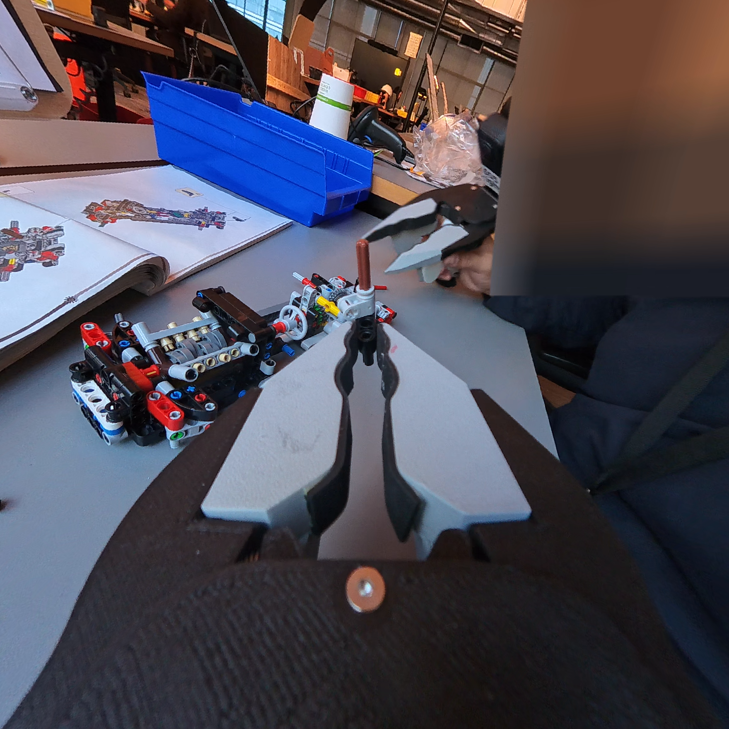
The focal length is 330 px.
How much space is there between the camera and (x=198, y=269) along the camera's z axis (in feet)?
1.02

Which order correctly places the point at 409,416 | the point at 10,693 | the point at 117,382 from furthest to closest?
1. the point at 117,382
2. the point at 10,693
3. the point at 409,416

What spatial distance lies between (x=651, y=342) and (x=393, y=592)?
36.3 centimetres

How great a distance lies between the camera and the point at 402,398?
0.303ft

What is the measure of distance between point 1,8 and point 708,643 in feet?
2.35

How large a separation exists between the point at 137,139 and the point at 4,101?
11.59 inches

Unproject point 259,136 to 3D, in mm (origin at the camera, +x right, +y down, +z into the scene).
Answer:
(-140, -303, 437)

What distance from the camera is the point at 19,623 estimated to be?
0.385ft

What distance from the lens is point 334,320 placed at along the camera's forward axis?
0.29 m

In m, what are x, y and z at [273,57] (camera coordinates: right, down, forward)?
(-0.250, -0.843, 0.895)

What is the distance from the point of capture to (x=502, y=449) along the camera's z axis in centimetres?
7.7

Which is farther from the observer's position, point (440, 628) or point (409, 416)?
point (409, 416)

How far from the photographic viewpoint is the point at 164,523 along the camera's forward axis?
63mm

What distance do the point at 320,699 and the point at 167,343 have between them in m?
0.19

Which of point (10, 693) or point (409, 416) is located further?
point (10, 693)

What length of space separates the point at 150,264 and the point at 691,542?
15.92 inches

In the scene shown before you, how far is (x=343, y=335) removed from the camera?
0.391 ft

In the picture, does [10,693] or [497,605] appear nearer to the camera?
[497,605]

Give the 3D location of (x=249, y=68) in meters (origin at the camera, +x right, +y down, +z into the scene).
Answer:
(-0.258, -0.667, 0.734)

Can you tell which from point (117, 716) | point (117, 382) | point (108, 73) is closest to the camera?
point (117, 716)

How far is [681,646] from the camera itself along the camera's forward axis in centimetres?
19.2

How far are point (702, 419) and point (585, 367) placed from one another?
28.8 cm

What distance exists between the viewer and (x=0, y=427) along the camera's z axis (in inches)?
6.31
